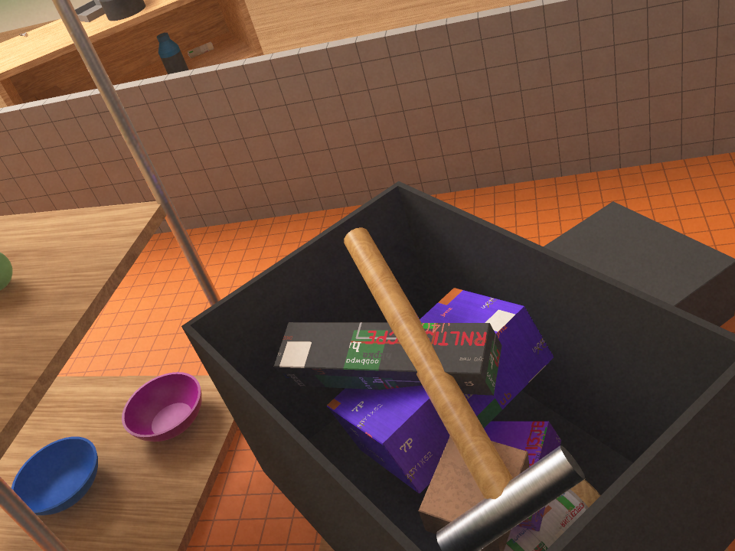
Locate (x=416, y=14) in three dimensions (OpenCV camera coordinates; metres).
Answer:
(0.231, -1.236, 3.550)

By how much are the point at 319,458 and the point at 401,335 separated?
5.54 inches

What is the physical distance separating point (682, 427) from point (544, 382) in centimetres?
28.3

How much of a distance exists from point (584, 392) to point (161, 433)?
44.8cm

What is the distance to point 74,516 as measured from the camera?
802mm

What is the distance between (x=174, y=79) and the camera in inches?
41.39

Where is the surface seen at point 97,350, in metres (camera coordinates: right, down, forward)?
(-0.375, 0.104, 1.040)

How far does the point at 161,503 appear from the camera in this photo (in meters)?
0.786

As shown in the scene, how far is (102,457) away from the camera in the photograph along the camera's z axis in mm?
860

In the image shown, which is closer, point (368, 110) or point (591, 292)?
point (591, 292)

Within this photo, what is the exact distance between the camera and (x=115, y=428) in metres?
0.891

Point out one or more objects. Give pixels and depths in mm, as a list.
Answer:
- bowl (57, 475): 850 mm

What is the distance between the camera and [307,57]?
1004mm

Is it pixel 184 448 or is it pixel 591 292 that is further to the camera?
pixel 184 448

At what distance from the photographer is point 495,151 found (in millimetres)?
1063

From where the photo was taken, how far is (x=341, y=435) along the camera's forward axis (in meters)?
0.808

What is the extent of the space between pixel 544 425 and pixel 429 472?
0.105 m

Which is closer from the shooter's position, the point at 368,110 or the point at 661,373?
the point at 661,373
